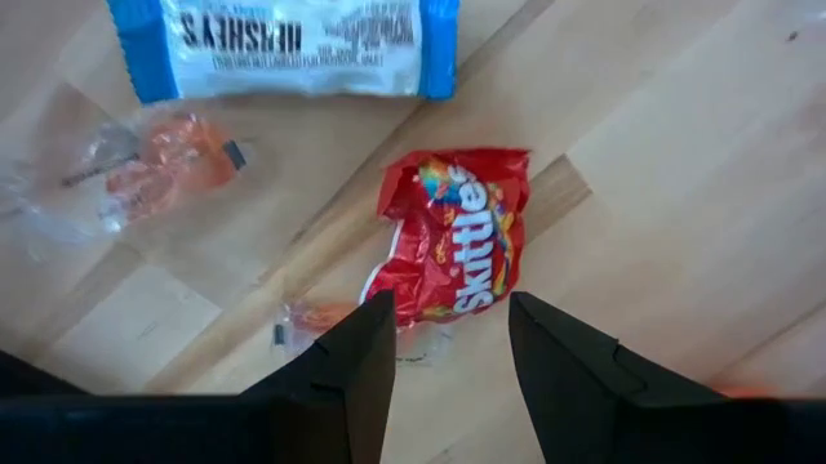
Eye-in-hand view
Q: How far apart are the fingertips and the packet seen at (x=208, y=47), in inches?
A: 4 in
